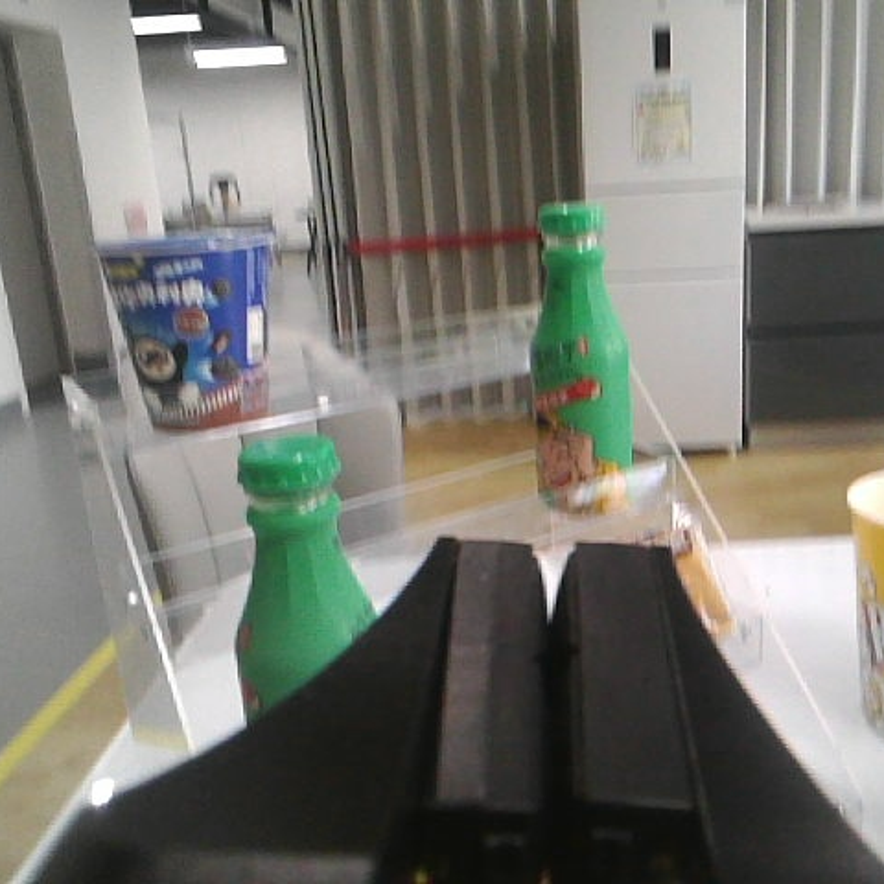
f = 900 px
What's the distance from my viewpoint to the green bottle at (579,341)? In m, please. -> 0.555 meters.
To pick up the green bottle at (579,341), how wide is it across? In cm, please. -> 6.1 centimeters.
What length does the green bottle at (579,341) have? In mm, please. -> 193 millimeters.
